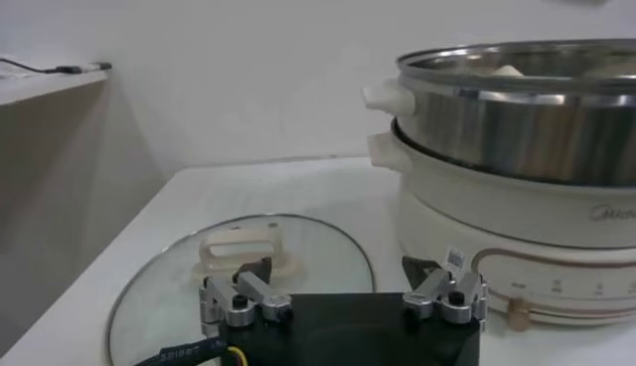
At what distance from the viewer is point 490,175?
0.828 ft

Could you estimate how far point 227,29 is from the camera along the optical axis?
59.4cm

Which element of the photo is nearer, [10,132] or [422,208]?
[422,208]

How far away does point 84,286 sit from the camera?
15.84 inches

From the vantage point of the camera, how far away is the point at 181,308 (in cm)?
35.6

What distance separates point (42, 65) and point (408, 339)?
0.80 m

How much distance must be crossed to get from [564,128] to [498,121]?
0.04m

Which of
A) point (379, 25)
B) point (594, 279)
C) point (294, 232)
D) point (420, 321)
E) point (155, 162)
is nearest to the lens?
point (420, 321)

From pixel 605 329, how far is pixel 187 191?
0.61 meters

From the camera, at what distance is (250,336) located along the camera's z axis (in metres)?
0.14

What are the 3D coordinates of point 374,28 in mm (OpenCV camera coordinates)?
(101, -289, 590)

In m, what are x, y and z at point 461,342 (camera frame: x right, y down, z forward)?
(0.060, 0.065, 0.137)

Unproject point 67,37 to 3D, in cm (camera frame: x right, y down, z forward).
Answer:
(-46.3, -27.8, 59.9)

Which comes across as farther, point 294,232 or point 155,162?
point 155,162

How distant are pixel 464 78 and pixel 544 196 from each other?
106 mm

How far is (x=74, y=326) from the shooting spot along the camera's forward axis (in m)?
0.35

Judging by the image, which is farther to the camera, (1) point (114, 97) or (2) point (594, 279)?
(1) point (114, 97)

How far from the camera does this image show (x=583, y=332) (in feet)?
0.95

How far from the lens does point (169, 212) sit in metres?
0.56

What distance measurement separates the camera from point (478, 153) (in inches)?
10.17

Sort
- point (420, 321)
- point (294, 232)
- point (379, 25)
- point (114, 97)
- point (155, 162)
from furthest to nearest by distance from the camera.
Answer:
point (155, 162), point (114, 97), point (379, 25), point (294, 232), point (420, 321)

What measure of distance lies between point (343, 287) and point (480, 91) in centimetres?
23.8

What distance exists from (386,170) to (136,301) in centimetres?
45.8
